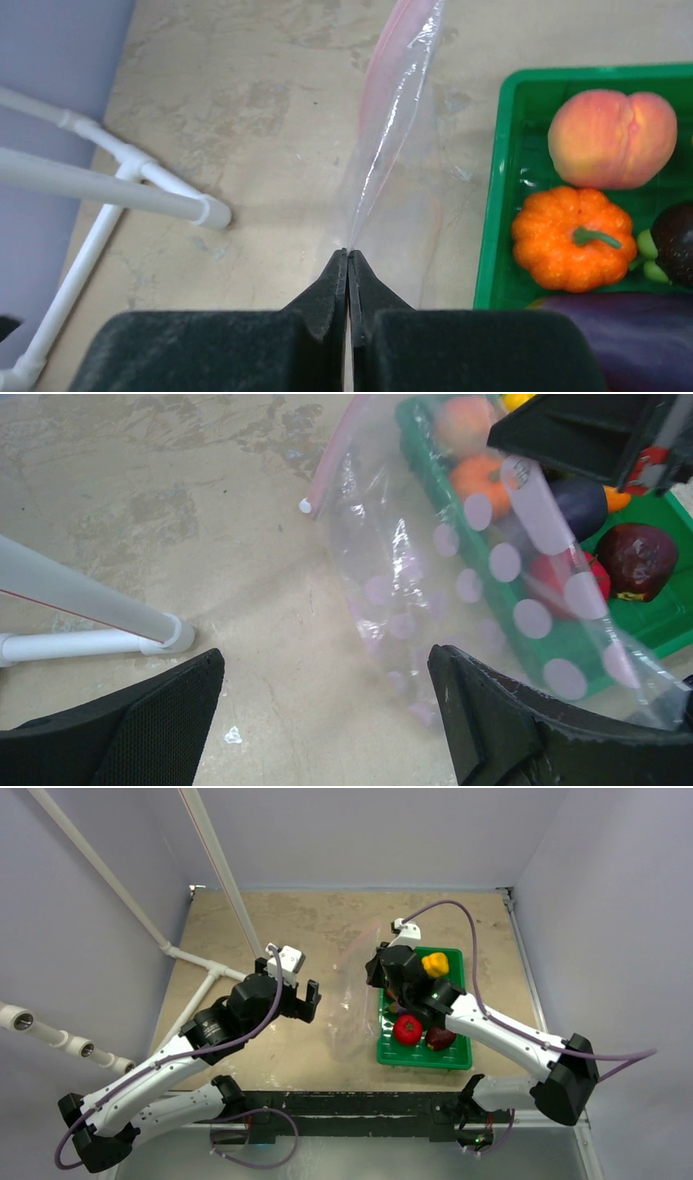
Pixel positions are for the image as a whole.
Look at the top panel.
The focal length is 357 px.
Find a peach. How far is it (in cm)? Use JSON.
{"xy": [611, 139], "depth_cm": 24.2}
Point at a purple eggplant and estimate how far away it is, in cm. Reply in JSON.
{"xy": [629, 326], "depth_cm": 22.3}
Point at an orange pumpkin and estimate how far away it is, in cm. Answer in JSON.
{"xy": [572, 238], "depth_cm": 25.4}
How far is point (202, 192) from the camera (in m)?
0.46
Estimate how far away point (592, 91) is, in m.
0.26
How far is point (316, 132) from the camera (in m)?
0.43
